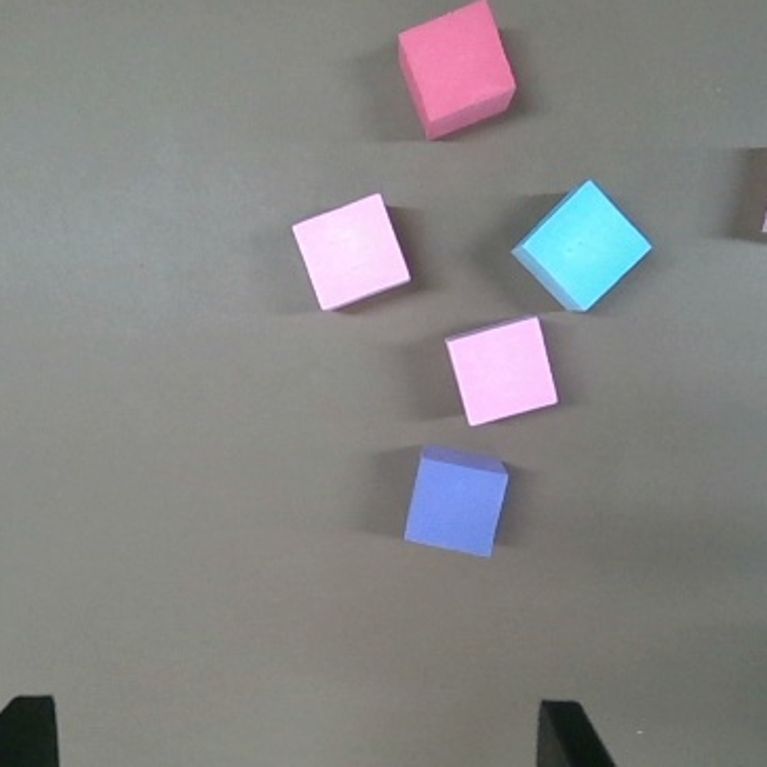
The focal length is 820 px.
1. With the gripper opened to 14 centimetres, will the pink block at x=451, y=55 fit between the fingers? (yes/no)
Yes
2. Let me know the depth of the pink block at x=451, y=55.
I'd estimate 52.2 centimetres.
